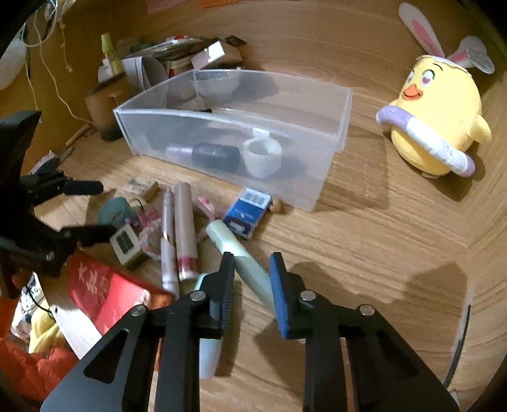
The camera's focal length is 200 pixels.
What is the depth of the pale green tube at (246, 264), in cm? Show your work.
True size ≈ 1.5 cm
Edges: (237, 273), (254, 258)
Size in pixels = sqrt((254 - 237)^2 + (273 - 258)^2) = 23 px
Depth = focal length * true size / size in pixels = 200 * 1.5 / 23 = 13.0 cm
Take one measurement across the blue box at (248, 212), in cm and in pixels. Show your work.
True size ≈ 2.8 cm
Edges: (233, 203), (260, 219)
Size in pixels = sqrt((260 - 233)^2 + (219 - 203)^2) = 31 px
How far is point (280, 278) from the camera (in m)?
0.089
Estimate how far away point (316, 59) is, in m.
0.258
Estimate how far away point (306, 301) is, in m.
0.072
